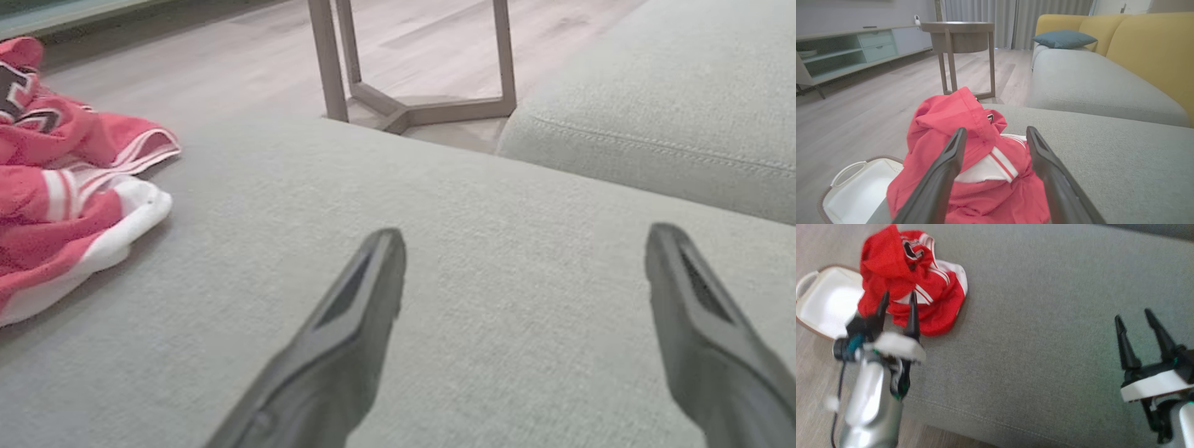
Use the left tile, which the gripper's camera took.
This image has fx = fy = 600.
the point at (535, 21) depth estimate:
205.9 centimeters.
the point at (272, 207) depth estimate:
42.4 centimeters.
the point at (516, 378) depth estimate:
25.8 centimeters.
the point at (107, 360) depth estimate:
32.3 centimeters.
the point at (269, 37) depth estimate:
218.6 centimeters.
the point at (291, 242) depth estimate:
38.3 centimeters.
